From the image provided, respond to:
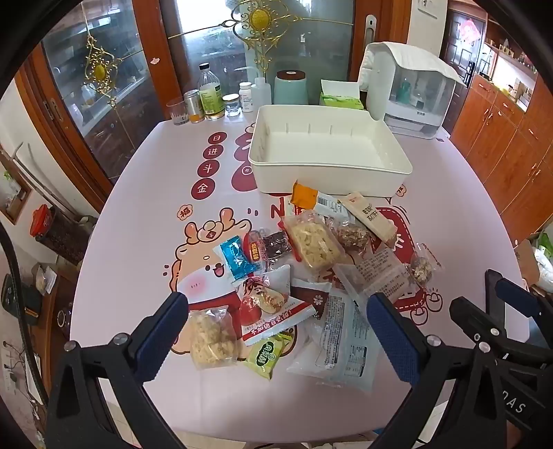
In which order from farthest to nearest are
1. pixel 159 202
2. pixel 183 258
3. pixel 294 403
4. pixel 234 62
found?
pixel 234 62 → pixel 159 202 → pixel 183 258 → pixel 294 403

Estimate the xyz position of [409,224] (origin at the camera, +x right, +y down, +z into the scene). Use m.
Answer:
(0.272, -0.020, 0.370)

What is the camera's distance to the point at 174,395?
228mm

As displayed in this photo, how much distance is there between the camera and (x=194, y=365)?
0.255m

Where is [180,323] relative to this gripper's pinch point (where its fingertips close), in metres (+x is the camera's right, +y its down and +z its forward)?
(-0.049, 0.011, -0.035)

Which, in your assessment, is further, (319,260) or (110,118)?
(110,118)

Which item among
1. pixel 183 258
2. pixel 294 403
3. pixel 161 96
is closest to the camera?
pixel 294 403

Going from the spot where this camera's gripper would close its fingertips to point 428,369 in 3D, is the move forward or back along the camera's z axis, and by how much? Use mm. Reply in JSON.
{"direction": "back", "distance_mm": 84}

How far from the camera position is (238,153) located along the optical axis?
49.6cm

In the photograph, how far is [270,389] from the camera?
0.239 m

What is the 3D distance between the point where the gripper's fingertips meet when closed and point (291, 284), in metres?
0.181

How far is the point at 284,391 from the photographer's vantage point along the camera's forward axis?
9.32 inches

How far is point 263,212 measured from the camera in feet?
1.297

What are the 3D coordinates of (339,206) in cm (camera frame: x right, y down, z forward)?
(11.5, -4.9, 36.7)

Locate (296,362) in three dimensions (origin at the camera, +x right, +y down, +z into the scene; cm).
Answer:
(2.6, 16.1, 23.1)

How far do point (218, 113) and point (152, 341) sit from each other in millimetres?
696

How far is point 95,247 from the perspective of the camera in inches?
14.58

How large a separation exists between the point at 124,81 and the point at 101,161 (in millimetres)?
1066

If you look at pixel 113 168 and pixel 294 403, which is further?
pixel 113 168

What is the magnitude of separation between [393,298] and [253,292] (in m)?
0.195

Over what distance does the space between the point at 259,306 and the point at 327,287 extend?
0.093 metres

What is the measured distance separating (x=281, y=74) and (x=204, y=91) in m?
0.237

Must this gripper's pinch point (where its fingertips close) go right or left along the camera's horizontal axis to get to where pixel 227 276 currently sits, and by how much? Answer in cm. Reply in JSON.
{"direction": "left", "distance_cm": 7.6}

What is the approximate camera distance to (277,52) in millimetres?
497

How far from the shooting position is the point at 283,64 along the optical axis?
539 mm

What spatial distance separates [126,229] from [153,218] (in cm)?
7.8

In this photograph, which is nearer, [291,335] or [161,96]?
[291,335]
